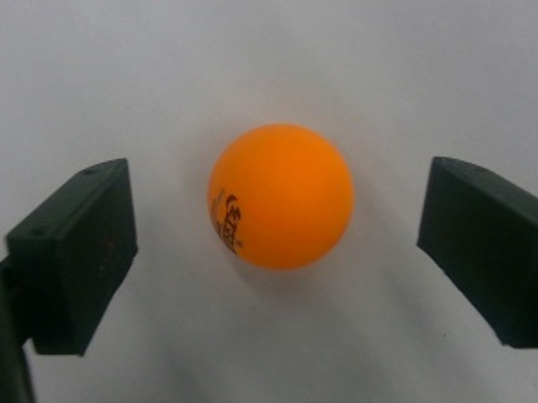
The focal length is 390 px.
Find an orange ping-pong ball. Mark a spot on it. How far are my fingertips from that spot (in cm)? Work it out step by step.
Where the fingertips would meet: pixel (281, 211), depth ≈ 11.2 cm
Orange ping-pong ball: pixel (280, 195), depth ≈ 9.3 cm
Forward = object depth − fingertip depth = 9.3 − 11.2 = -1.9 cm
Right of the fingertips ≈ -0.2 cm
Down from the fingertips ≈ -0.5 cm
Straight-line distance = √(forward² + right² + down²) = √((-1.9)² + (-0.2)² + (-0.5)²) = 2.0 cm
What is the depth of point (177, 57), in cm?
13.1
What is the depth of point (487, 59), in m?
0.132
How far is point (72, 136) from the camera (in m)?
0.130
